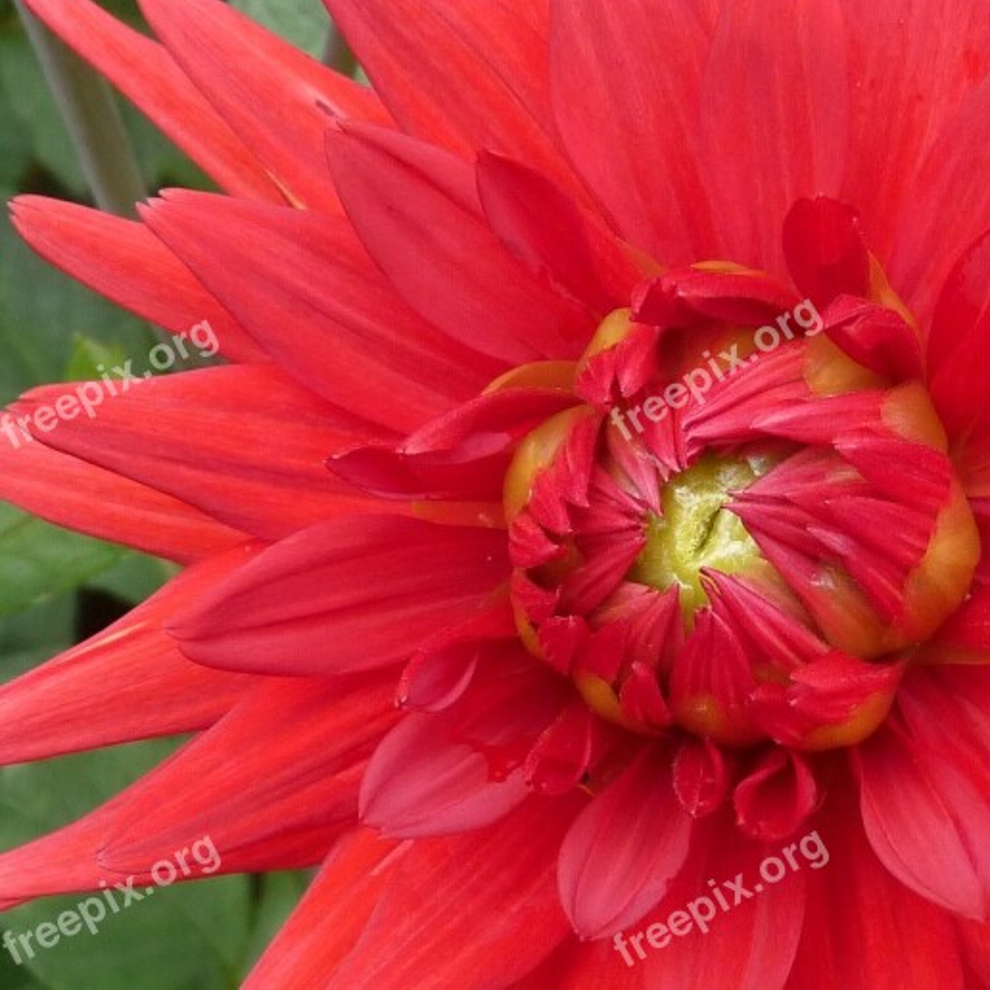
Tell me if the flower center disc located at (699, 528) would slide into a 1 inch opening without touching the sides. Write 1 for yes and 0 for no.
1
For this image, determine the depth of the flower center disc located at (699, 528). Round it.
Close to 9 inches.
